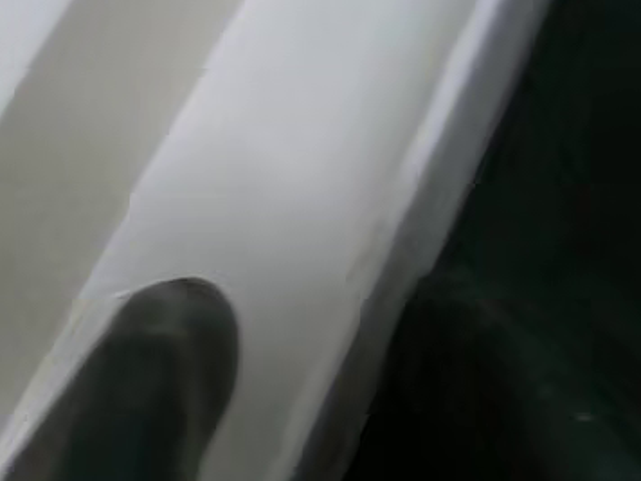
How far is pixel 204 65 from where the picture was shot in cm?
16.0

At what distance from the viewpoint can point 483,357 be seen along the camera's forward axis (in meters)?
0.08

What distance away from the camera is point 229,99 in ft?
0.50

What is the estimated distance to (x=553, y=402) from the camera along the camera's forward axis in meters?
0.07

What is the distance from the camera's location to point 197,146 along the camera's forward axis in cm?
14.8

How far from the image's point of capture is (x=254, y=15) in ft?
0.53

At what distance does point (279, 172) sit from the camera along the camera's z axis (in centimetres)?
13.9

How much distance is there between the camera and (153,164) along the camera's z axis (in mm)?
148

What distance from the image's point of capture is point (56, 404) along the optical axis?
0.218ft
